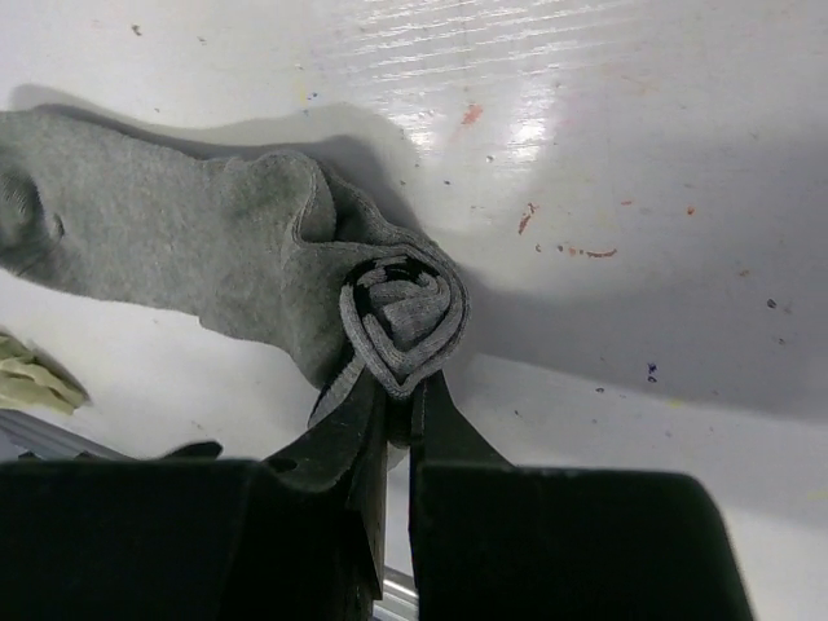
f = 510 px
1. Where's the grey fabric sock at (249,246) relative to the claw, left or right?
left
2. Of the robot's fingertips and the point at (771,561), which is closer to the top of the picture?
the robot's fingertips
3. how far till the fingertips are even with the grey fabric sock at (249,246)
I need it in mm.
approx. 42 mm
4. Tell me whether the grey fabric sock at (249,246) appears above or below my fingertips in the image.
above
